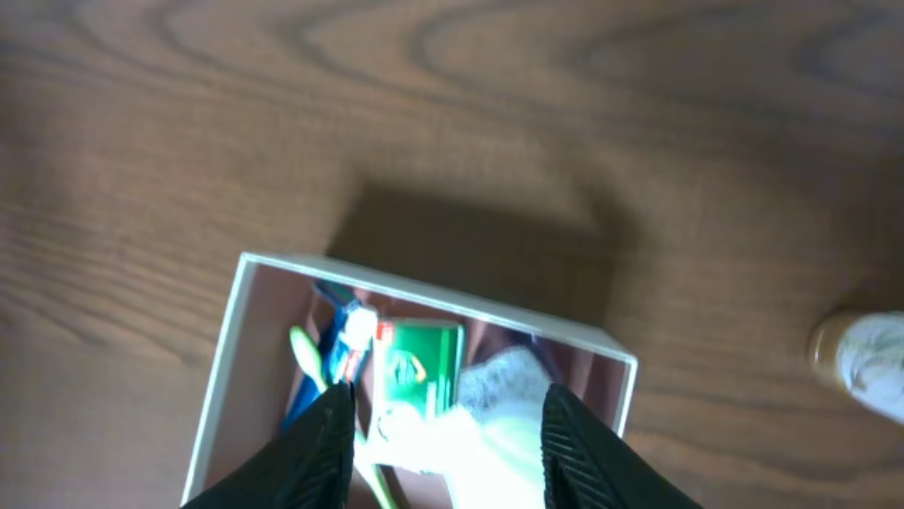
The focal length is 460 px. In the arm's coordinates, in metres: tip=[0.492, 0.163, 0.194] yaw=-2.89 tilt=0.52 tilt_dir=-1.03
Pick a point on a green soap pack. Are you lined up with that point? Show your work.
Green soap pack: at (418, 345)
Where the gripper would land: (500, 328)
Gap right in the image ≈ -0.047 m
Gap up in the image ≈ -0.009 m
Image right, in the arm's axes = (cos(yaw), sin(yaw)) = (cos(-2.89), sin(-2.89)) = (-0.969, -0.249)
Image up, in the arm's axes = (-sin(yaw), cos(yaw)) = (0.249, -0.969)
Move = gap right * image right + gap up * image up = -0.047 * (-0.969, -0.249) + (-0.009) * (0.249, -0.969) = (0.043, 0.020) m
New position = tip + move = (0.492, 0.163) + (0.043, 0.020) = (0.535, 0.183) m
Length of the move = sqrt(0.043^2 + 0.020^2) = 0.047 m
Lined up (within 0.02 m)? 0.047 >= 0.02, so no
